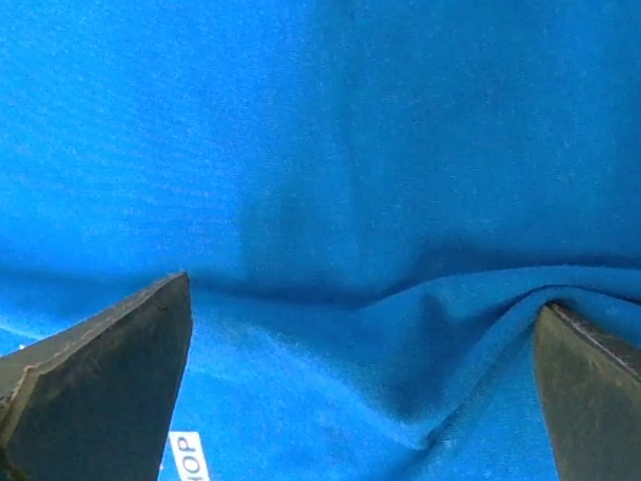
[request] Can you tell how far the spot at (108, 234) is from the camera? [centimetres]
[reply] Somewhere near 20.0cm.
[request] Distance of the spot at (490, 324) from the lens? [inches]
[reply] That's 5.9in.
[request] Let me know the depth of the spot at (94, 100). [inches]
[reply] It's about 7.4in away.
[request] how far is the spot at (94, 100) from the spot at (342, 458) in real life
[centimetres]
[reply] Just about 12.7cm.
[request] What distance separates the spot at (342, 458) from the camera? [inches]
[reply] 7.1in or so.
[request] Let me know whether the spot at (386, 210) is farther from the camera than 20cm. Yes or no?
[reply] No
